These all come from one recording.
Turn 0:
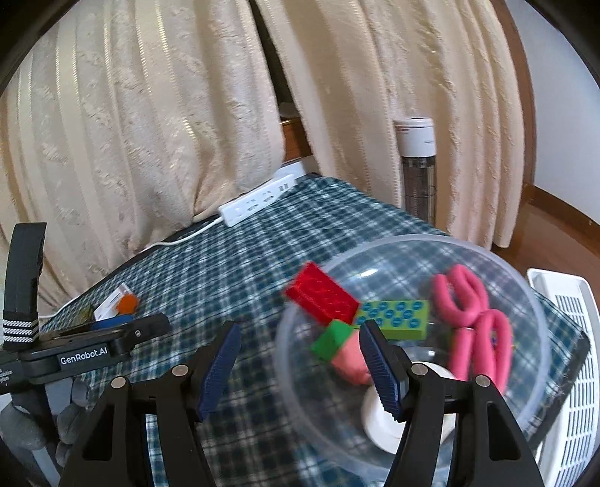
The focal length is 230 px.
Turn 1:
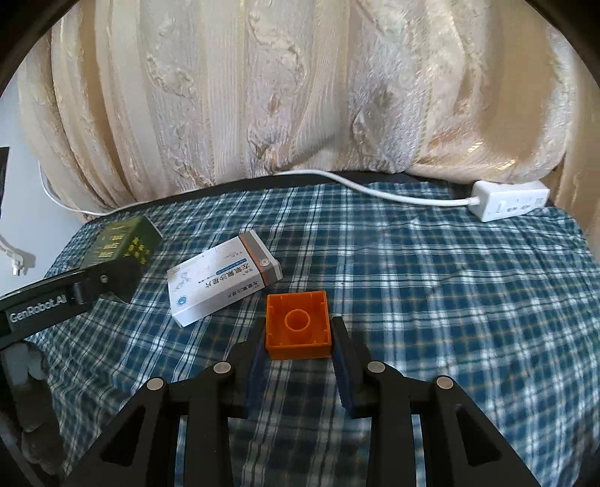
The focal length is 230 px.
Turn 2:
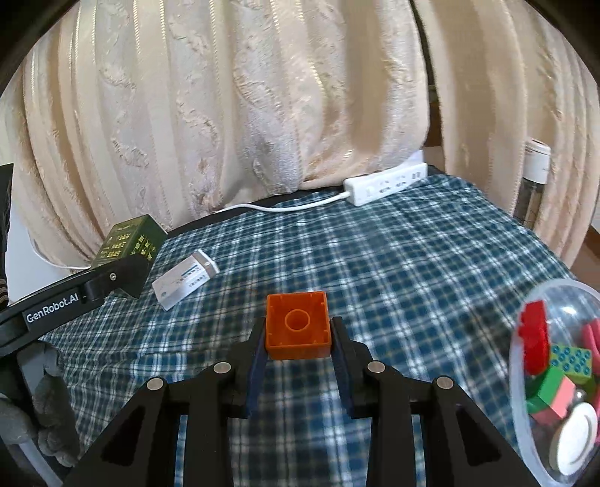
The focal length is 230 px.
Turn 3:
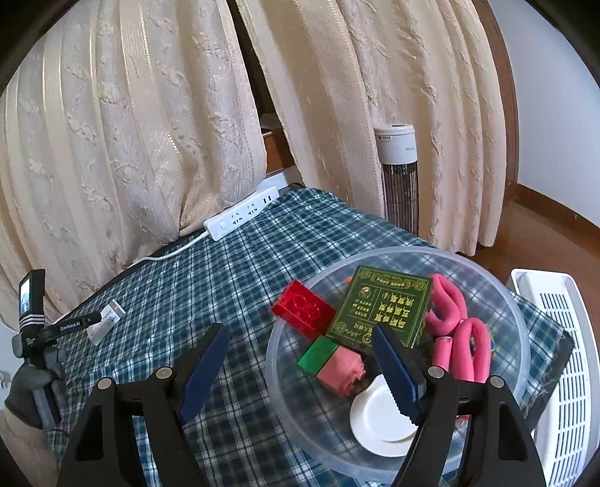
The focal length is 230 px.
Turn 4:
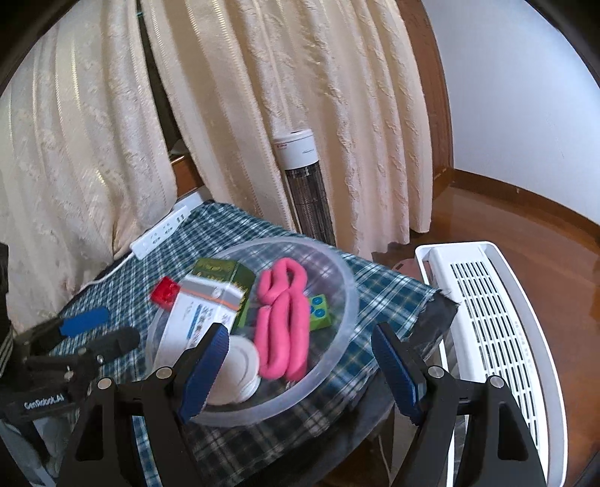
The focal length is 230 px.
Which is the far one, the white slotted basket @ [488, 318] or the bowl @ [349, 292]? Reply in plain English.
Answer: Between the bowl @ [349, 292] and the white slotted basket @ [488, 318], the one that lies farther from the camera is the white slotted basket.
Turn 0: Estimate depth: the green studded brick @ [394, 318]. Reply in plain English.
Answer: Seen from the camera, the green studded brick @ [394, 318] lies at a depth of 0.168 metres.
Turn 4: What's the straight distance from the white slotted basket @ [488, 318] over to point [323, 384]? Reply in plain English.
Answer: The white slotted basket @ [488, 318] and point [323, 384] sit about 0.299 metres from each other.
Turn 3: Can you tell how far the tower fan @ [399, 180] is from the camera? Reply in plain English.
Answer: Relative to the camera, the tower fan @ [399, 180] sits at a depth of 0.557 metres.
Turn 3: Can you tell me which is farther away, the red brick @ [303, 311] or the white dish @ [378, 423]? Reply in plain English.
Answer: From the camera's viewpoint, the farther of the red brick @ [303, 311] and the white dish @ [378, 423] is the red brick.
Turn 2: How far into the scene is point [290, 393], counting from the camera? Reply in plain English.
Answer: Measured from the camera, point [290, 393] is 0.172 metres away.
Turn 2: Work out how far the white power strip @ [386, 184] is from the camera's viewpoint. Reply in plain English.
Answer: The photo places the white power strip @ [386, 184] at a depth of 0.376 metres.
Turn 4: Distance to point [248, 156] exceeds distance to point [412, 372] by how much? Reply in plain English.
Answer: Point [248, 156] is more remote from the camera than point [412, 372] by 0.468 metres.
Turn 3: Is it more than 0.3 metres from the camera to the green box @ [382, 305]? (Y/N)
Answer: N
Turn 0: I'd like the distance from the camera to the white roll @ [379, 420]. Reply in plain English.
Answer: In camera coordinates, the white roll @ [379, 420] has a depth of 0.114 metres.
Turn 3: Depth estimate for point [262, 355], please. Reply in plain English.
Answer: Point [262, 355] sits 0.221 metres from the camera.
